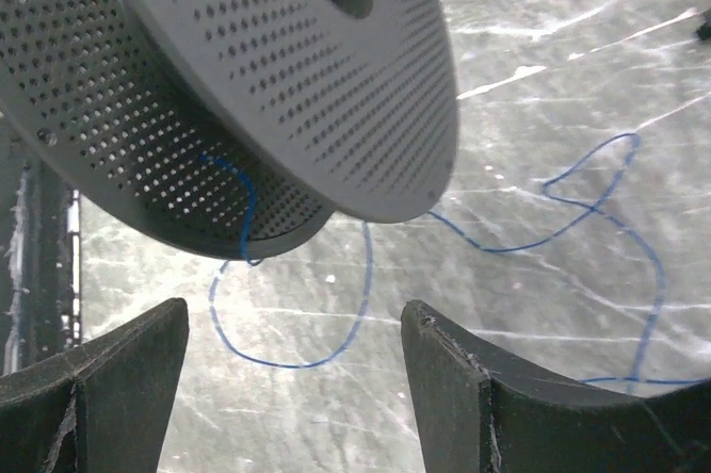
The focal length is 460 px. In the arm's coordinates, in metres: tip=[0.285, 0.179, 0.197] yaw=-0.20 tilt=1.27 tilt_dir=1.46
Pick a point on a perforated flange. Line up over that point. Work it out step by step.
Perforated flange: pixel (69, 66)
Going straight down, the gripper lands at: (378, 380)
Offset right in the image ≈ -0.055 m
Offset up in the image ≈ 0.066 m
Image right, in the arm's axes = (cos(yaw), sin(yaw)) = (cos(-0.20), sin(-0.20)) = (0.980, -0.199)
Image up, in the arm's axes = (-sin(yaw), cos(yaw)) = (0.199, 0.980)
Move = offset right × image right + offset up × image up = -0.055 × (0.980, -0.199) + 0.066 × (0.199, 0.980) = (-0.041, 0.076) m
Target = tip + move = (0.285, 0.179) + (-0.041, 0.076) = (0.244, 0.255) m
Length of the move = √((-0.041)² + 0.076²) = 0.086 m
Lined up already (within 0.02 m)? 0.086 ≥ 0.02, so no
